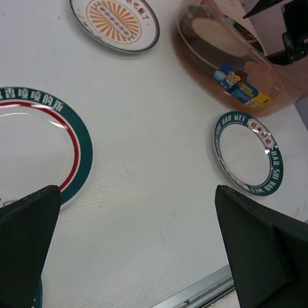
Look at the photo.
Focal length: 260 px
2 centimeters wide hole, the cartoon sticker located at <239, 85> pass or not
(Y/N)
N.
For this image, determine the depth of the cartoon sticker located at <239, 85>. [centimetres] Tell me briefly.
The cartoon sticker located at <239, 85> sits 53.7 centimeters from the camera.
